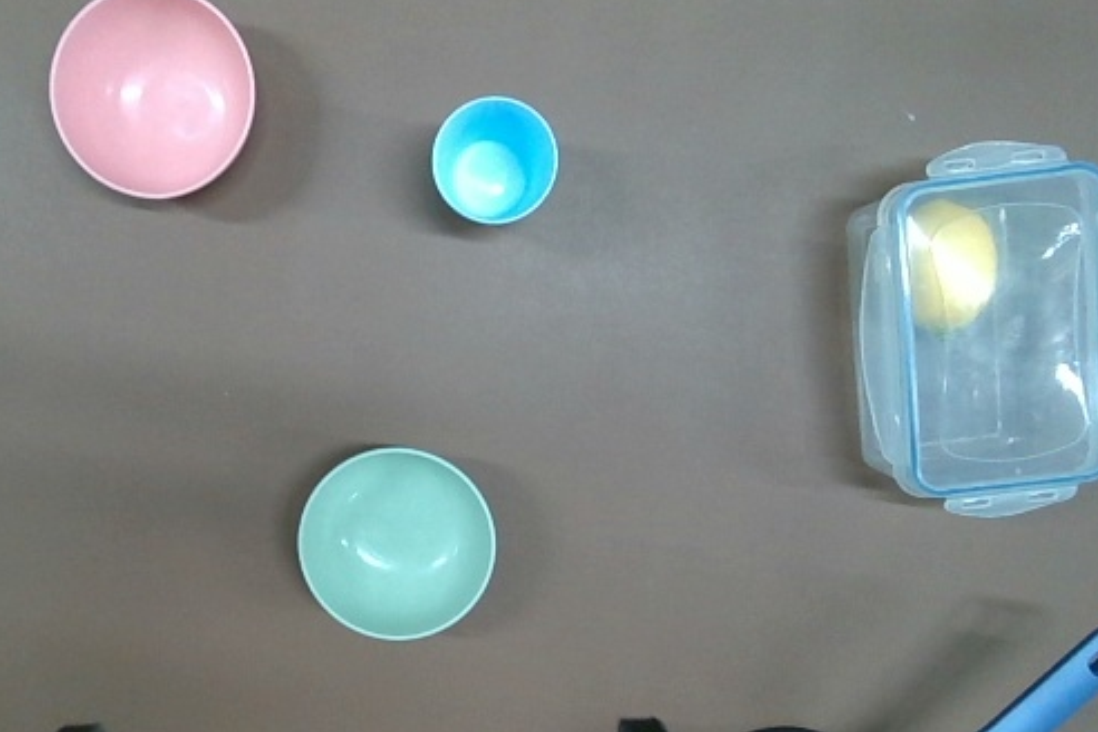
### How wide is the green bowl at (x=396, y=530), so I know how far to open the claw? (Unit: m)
About 0.14 m

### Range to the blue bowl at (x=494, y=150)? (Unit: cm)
About 59 cm

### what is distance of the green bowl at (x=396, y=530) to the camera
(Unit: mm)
About 632 mm

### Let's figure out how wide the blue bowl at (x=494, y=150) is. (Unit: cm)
About 8 cm

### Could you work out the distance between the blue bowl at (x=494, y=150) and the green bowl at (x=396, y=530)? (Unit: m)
About 0.28 m

